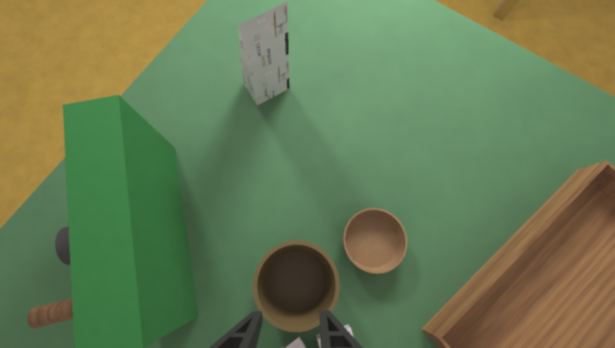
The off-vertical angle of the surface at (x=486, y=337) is 90°.
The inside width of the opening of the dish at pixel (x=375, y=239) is 55mm.
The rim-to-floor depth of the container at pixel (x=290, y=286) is 47mm.
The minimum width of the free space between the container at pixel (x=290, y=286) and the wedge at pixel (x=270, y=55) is 149mm.
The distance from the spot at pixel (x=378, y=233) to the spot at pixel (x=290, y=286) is 97mm.
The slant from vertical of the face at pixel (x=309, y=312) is 8°.
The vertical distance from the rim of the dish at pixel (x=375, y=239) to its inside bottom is 15mm.
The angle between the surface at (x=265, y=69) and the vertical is 0°.
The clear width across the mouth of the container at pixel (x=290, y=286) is 61mm.
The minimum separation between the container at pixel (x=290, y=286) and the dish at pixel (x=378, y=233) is 19mm.
